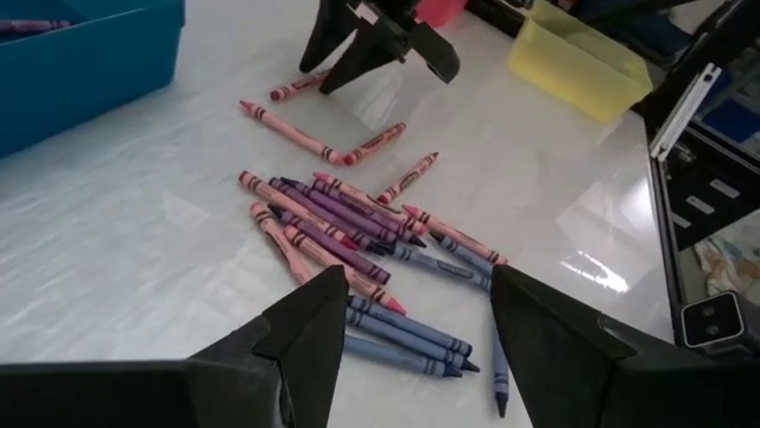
**Question:** If a crop box centered on the pink-red crayon at <434, 224> were slid until it was centered on the pink crayon at <286, 130>, would it slide right or left?
1. left
2. right
**Answer:** 1. left

**Question:** Splitting the photo into two halves along a vertical line through the gripper, is the pink crayon at <286, 130> missing from the right or left part?
1. right
2. left
**Answer:** 1. right

